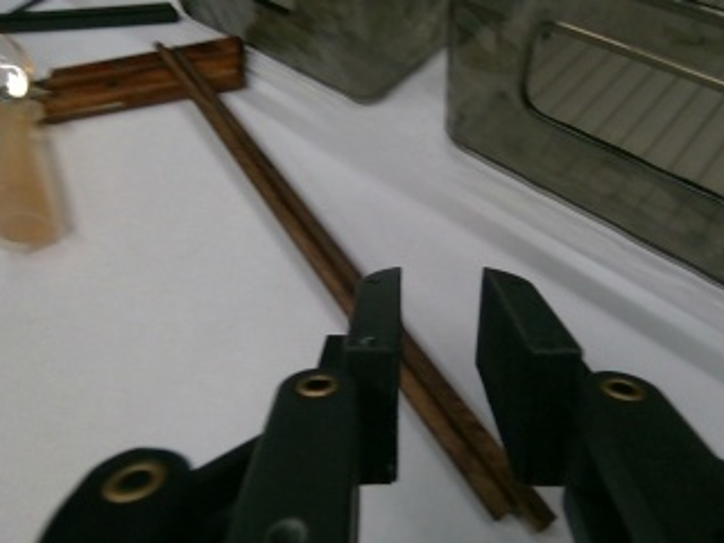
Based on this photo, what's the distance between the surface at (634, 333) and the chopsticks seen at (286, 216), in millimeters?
125 millimeters
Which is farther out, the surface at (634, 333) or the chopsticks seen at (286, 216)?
The chopsticks seen at (286, 216)
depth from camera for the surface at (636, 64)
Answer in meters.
0.122 meters
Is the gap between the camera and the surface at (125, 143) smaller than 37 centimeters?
Yes
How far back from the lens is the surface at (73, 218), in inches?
8.2 inches
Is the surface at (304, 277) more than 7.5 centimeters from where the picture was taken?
Yes
